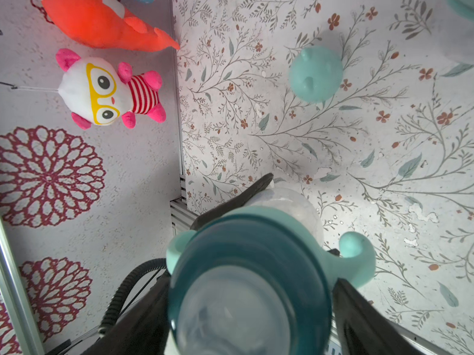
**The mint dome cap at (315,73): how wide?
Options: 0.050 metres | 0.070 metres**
0.070 metres

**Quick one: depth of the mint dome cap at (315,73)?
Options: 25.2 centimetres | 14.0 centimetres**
25.2 centimetres

